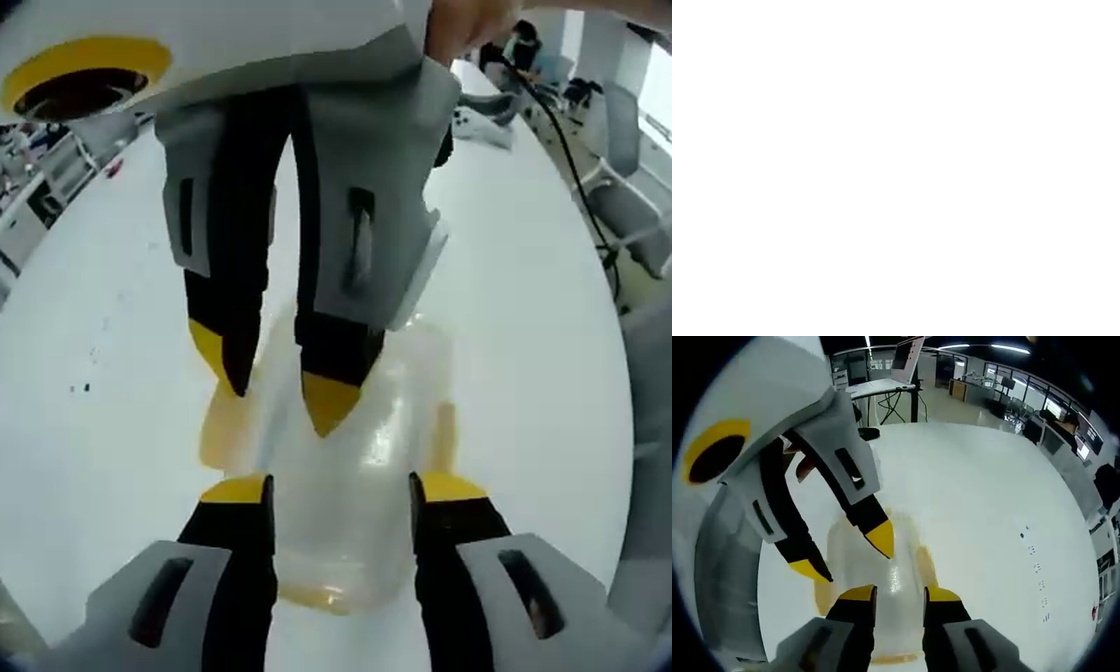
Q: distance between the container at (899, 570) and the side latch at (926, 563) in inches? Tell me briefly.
My estimate is 1.7 inches.

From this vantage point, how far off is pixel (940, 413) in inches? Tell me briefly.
About 95.4 inches from the camera.

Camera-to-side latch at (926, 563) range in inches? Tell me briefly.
Estimated at 8.6 inches.

